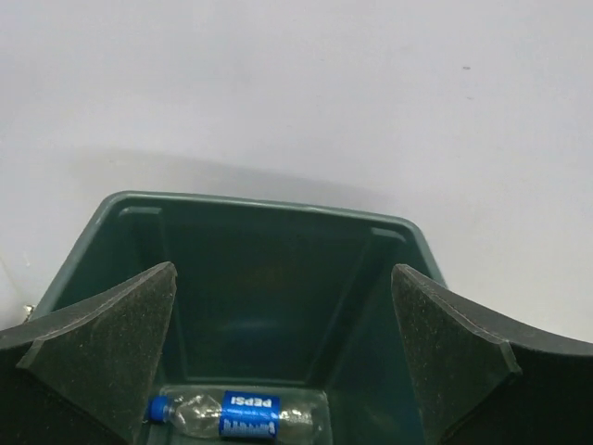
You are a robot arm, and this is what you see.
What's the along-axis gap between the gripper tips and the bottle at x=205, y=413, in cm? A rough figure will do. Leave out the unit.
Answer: 4
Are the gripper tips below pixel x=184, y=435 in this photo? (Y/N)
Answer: N
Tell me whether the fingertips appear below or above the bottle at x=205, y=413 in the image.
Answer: above
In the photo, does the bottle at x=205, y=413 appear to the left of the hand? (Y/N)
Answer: Y
